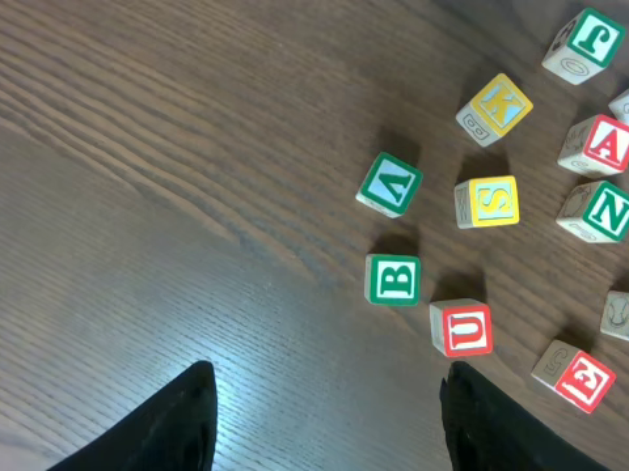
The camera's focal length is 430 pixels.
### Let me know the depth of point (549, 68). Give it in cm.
28.8 cm

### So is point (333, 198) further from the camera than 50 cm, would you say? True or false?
False

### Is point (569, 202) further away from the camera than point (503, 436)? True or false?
True

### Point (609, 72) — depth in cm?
29.1 cm

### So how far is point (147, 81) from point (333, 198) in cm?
15.1 cm

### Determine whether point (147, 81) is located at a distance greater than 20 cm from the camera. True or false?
True

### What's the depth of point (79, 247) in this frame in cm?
29.2 cm

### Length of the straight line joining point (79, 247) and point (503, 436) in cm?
29.7 cm

